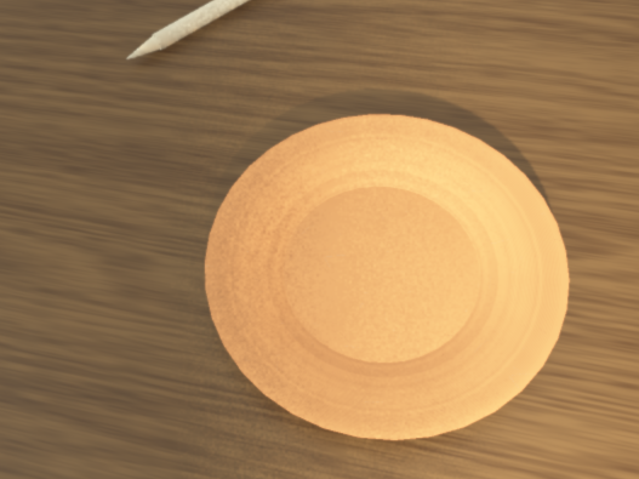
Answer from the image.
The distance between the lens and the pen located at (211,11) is 396 millimeters.
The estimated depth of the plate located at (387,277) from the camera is 312 millimeters.
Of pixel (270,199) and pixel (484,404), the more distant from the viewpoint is pixel (270,199).
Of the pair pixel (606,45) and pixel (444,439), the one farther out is pixel (606,45).
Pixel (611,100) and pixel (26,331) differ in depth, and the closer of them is pixel (26,331).
